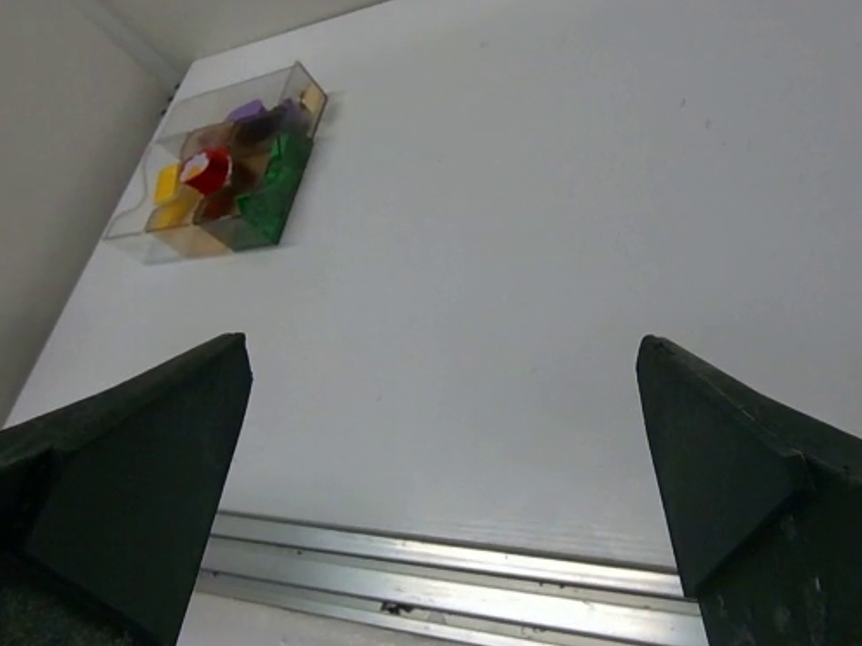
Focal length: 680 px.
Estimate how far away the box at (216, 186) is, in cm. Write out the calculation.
Real span ≈ 26.0 cm
Edge pixels: (181, 258), (274, 72)
Span in pixels = √((274 - 181)² + (258 - 72)²) = 208 px
Distance = focal length · real span / span in pixels = 680 · 26.0 / 208 = 85.0 cm
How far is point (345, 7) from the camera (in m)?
0.976
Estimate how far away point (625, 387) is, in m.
0.509
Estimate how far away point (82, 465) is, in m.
0.086
